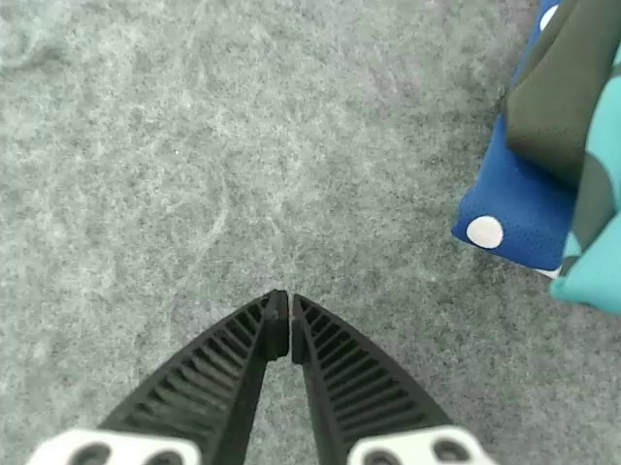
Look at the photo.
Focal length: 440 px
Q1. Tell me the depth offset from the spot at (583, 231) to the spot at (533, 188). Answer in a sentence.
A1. The spot at (533, 188) sits 3.1 centimetres further back.

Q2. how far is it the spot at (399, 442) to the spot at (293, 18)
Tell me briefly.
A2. Roughly 14.9 centimetres in a straight line.

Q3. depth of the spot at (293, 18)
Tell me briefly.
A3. 16.4 centimetres, roughly.

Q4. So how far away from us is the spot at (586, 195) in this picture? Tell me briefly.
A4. Approximately 9.2 centimetres.

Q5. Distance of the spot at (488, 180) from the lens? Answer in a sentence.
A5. It's roughly 12.4 centimetres from the lens.

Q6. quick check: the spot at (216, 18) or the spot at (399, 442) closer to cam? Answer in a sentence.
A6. The spot at (399, 442) is closest.

